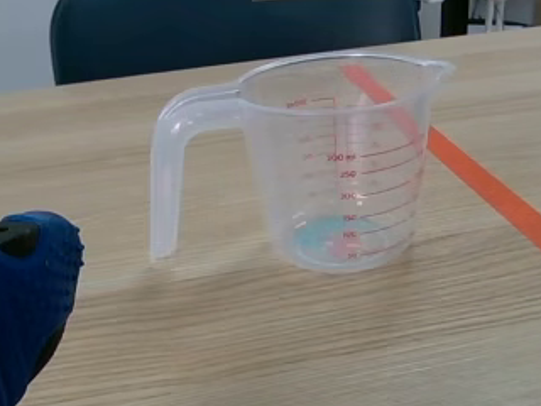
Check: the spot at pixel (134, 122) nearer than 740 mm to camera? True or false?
true
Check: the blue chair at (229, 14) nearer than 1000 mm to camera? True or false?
true
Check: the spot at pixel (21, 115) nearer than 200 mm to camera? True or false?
false
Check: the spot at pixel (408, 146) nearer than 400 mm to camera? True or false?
true
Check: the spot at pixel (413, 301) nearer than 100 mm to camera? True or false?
false
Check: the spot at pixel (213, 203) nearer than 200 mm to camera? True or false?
false
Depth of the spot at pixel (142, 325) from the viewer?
about 296 mm
